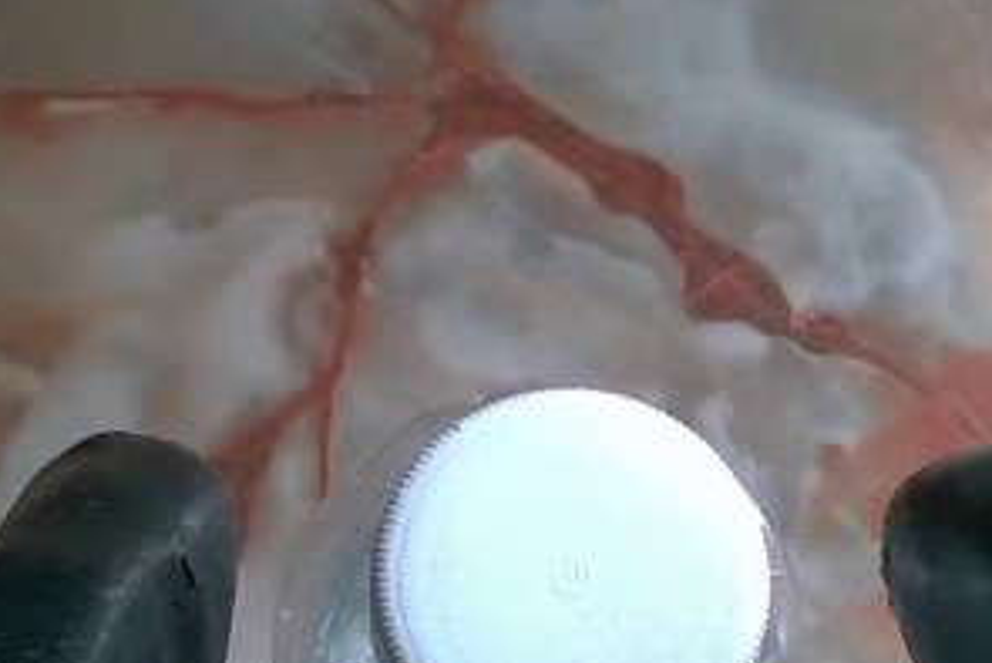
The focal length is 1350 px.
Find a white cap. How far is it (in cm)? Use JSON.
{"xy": [573, 553], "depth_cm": 9.6}
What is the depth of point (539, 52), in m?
0.253
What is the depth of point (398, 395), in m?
0.237
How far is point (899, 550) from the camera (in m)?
0.104
